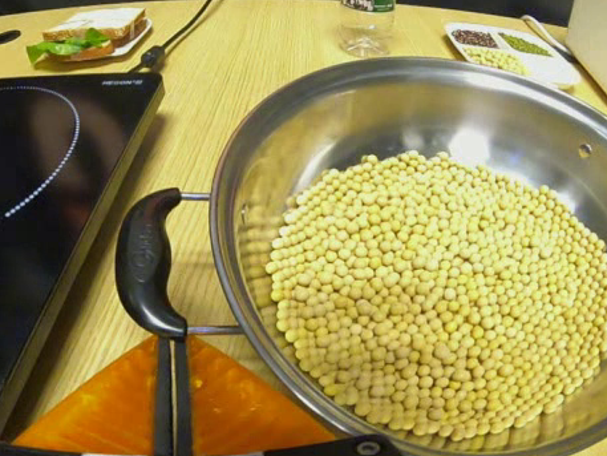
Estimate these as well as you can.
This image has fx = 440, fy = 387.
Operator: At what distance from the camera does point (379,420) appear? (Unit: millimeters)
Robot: 173 mm
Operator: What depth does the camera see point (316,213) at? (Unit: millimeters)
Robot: 246 mm
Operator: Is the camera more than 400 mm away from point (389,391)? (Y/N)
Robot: N
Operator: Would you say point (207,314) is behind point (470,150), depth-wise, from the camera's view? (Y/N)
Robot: N
